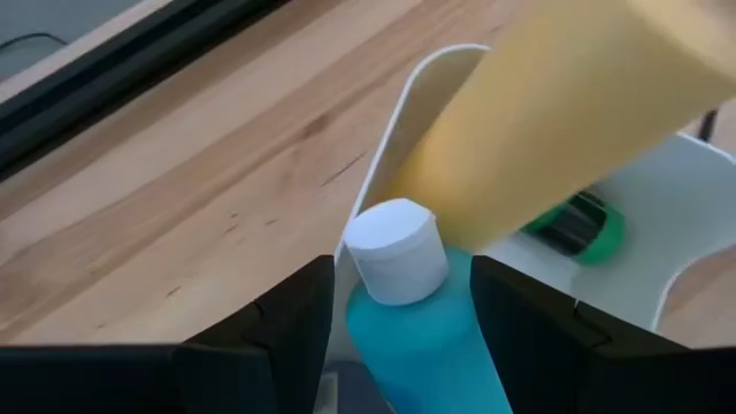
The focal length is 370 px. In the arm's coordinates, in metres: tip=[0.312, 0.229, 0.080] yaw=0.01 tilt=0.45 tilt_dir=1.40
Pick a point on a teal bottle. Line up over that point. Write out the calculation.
Teal bottle: pixel (405, 322)
Where the gripper would land: (405, 275)
Error right in the picture ≈ 0.000 m
Error up in the picture ≈ -0.014 m
Picture right, in the arm's axes = (cos(yaw), sin(yaw)) = (cos(0.01), sin(0.01)) = (1.000, 0.010)
Picture up, in the arm's axes = (-sin(yaw), cos(yaw)) = (-0.010, 1.000)
Move = error right × picture right + error up × picture up = 0.000 × (1.000, 0.010) + (-0.014) × (-0.010, 1.000) = (0.000, -0.014) m
New position = tip + move = (0.312, 0.229) + (0.000, -0.014) = (0.312, 0.215) m
Length of the move = √(0.000² + (-0.014)²) = 0.014 m
Lined up to begin with (within 0.02 m)? 0.014 < 0.02, so yes
